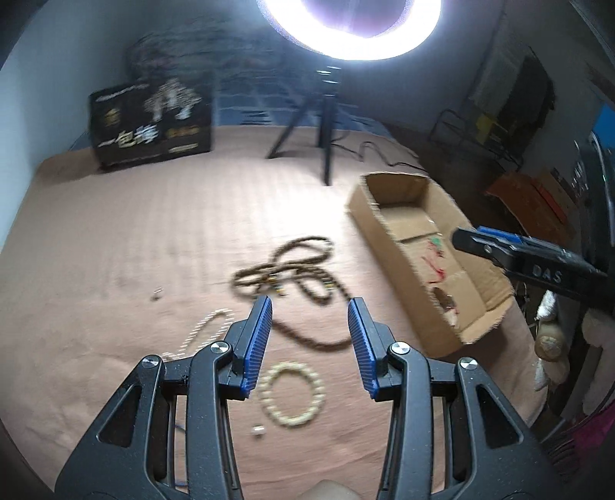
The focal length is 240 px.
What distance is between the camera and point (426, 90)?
1.456m

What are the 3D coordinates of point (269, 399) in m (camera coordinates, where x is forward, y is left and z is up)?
(0.175, 0.035, -0.139)

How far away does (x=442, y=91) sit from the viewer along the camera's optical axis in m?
1.439

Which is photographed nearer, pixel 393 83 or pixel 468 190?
pixel 468 190

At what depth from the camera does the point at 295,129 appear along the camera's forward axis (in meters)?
0.512

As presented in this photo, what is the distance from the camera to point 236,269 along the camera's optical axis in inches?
10.02

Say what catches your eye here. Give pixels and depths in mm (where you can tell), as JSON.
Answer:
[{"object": "dark printed box", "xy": [150, 127], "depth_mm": 299}, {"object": "pale bead chain", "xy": [204, 331]}, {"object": "cardboard box", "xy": [392, 179], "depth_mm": 347}, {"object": "long brown bead necklace", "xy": [292, 269]}, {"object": "cream bead bracelet", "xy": [292, 396]}]

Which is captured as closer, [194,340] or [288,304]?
[194,340]

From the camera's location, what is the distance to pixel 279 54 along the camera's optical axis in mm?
791

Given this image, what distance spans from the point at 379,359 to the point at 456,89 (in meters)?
2.246

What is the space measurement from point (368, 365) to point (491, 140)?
7.885ft

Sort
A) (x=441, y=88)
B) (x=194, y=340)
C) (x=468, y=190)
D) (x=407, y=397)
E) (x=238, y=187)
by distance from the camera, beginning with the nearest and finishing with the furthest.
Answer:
(x=407, y=397), (x=194, y=340), (x=238, y=187), (x=468, y=190), (x=441, y=88)

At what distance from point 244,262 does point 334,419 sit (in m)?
0.193

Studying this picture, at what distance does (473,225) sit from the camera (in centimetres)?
106.0

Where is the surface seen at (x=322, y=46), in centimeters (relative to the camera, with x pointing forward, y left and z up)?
(25.8, -2.1, 28.8)

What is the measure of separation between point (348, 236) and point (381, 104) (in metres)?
1.737

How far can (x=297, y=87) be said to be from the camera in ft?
2.769

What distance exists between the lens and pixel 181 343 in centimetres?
18.8
